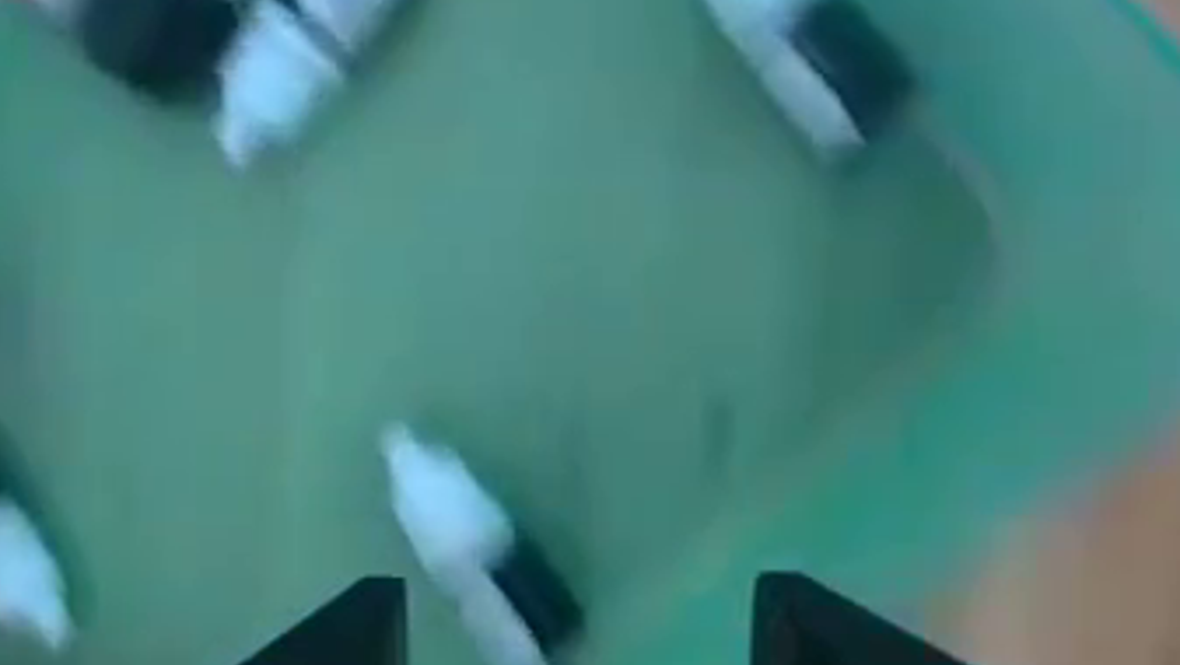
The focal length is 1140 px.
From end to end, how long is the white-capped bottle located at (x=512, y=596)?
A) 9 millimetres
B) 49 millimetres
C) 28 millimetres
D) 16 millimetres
B) 49 millimetres
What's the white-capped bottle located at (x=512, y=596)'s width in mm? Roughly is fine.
17 millimetres
